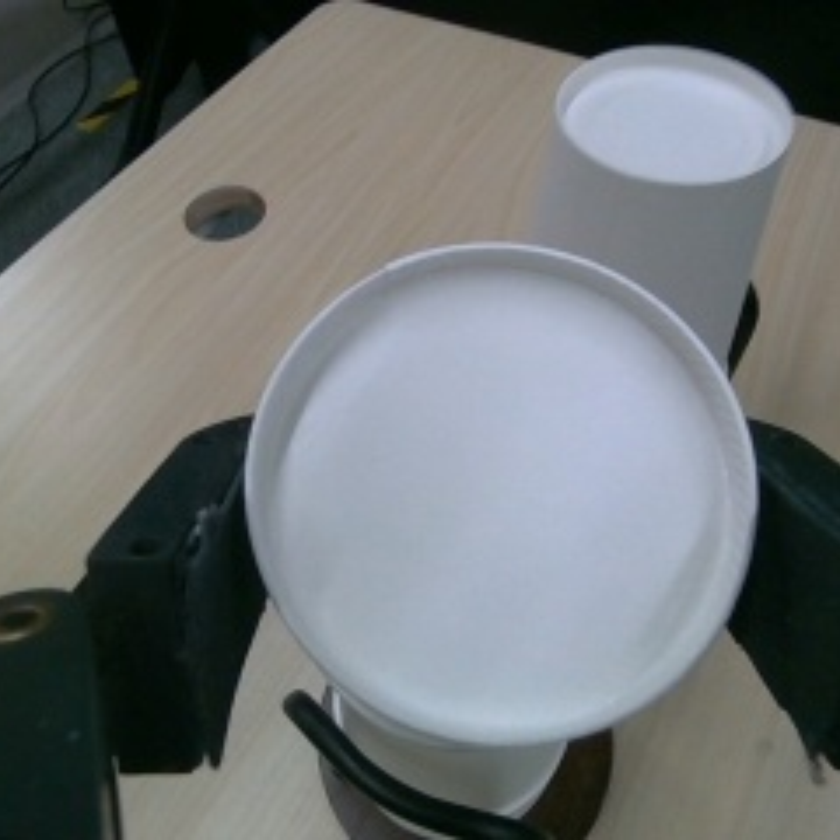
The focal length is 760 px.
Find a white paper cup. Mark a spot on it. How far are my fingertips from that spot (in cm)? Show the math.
Where the fingertips would meet: at (482, 463), depth ≈ 11.2 cm
White paper cup: at (673, 124), depth ≈ 17.4 cm
Ahead = object depth − fingertip depth = 17.4 − 11.2 = 6.2 cm
Right of the fingertips ≈ 5.0 cm
Down from the fingertips ≈ -7.5 cm
Straight-line distance = √(ahead² + right² + down²) = √(6.2² + 5.0² + (-7.5)²) = 10.9 cm
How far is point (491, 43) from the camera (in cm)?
55.3
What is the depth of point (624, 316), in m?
0.087
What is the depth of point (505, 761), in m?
0.187
